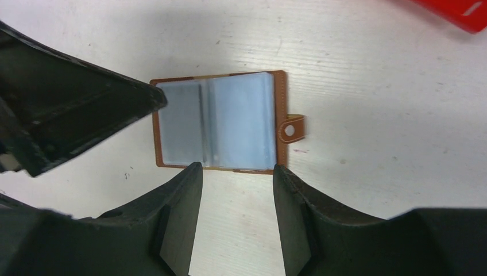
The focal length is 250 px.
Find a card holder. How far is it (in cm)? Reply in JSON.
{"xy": [224, 123], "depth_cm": 26.2}
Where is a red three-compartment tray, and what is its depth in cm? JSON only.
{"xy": [464, 12], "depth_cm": 16.6}
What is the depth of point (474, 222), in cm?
3.3
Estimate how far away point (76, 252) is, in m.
0.040
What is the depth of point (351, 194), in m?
0.240
